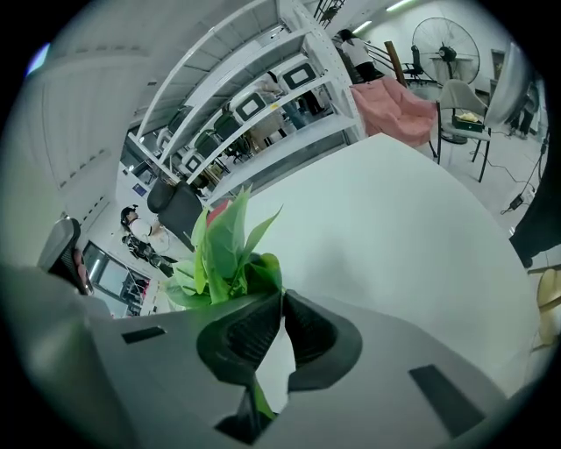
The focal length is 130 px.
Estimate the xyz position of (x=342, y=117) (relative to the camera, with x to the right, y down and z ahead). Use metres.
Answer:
(0.607, -1.130, 1.072)

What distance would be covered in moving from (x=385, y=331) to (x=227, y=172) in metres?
5.261

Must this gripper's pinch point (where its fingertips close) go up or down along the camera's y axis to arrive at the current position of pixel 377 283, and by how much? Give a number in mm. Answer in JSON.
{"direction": "down", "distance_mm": 29}

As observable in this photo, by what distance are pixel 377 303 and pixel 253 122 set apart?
1308 millimetres

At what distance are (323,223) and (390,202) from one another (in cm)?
13.9

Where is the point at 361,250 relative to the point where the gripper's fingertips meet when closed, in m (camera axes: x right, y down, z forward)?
(0.135, -0.013, 0.090)

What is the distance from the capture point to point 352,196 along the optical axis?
0.872ft

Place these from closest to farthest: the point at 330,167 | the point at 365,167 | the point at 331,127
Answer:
the point at 365,167
the point at 330,167
the point at 331,127

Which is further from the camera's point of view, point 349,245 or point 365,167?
point 365,167

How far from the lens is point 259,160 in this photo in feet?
4.772

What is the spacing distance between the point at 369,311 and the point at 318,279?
9.2 cm

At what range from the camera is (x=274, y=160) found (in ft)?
4.081

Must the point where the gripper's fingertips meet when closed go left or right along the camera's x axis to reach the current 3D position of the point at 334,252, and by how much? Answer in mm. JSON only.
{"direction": "right", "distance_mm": 96}

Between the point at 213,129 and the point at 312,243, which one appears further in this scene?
the point at 213,129

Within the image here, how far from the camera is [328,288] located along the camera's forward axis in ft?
0.627

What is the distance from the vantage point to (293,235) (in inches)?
11.66

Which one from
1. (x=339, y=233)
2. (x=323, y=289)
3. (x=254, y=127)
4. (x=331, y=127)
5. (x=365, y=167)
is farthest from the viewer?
(x=254, y=127)

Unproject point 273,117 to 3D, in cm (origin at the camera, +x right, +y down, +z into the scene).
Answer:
(-19.0, -211.9, 216.1)

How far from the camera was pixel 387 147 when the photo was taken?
28.4 cm

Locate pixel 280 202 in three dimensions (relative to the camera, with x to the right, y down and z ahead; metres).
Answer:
(-0.008, -0.073, 0.400)

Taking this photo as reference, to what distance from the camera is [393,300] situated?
13.1 cm

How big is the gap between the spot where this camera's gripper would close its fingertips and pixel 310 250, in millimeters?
155

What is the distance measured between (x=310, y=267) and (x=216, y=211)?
0.501 metres

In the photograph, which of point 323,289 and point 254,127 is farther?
point 254,127

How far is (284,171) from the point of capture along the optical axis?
197.5 centimetres

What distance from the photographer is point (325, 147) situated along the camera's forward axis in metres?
1.643

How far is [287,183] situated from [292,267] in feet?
0.980
